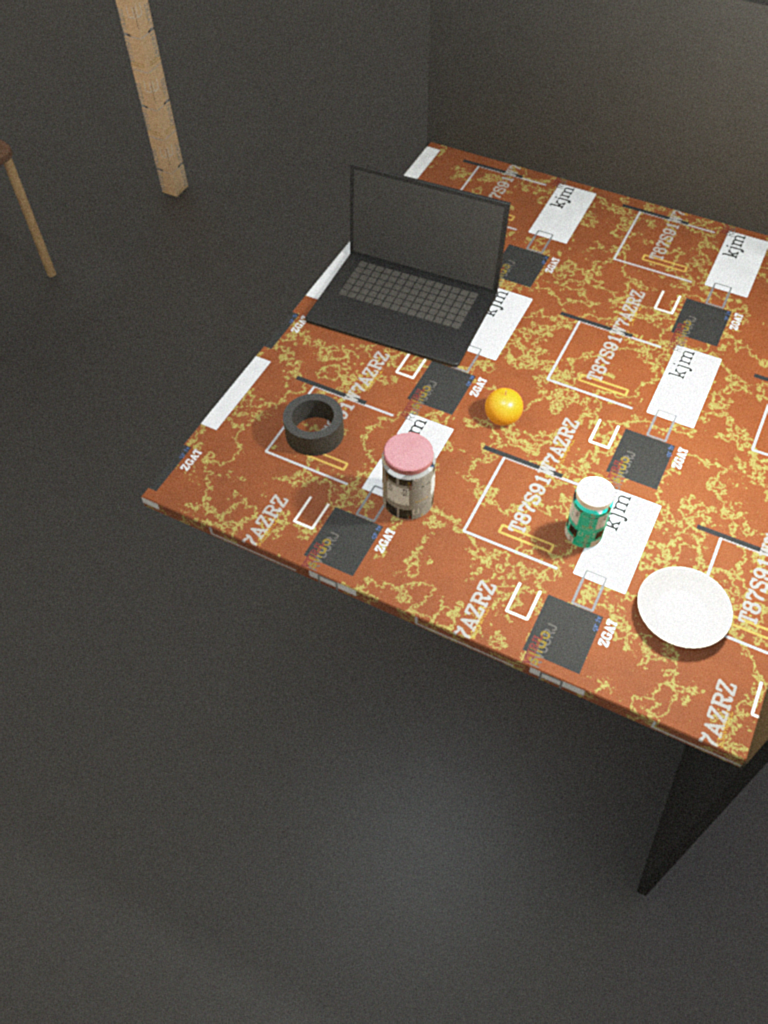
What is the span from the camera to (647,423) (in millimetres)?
1681

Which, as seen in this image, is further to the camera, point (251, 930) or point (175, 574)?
point (175, 574)

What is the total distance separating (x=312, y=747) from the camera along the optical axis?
2.094 m

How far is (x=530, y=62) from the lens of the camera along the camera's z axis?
6.370ft

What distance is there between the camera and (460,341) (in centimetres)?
179.4

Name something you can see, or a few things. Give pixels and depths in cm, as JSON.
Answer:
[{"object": "plate", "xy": [685, 607], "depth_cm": 145.3}]

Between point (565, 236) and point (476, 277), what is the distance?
27.3 centimetres

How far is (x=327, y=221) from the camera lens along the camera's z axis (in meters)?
3.199

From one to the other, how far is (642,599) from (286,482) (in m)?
0.632

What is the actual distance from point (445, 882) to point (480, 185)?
1.537m

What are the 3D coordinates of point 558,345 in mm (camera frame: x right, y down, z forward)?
(342, -327, 1801)

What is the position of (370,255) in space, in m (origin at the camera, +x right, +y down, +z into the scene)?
(-0.028, -0.541, 1.934)

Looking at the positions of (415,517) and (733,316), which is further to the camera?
(733,316)

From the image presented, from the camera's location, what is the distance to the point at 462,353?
1775mm

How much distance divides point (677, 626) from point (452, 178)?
47.62 inches

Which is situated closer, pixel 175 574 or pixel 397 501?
pixel 397 501

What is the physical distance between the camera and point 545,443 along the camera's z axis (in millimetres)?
1657

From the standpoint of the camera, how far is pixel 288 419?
1635 mm
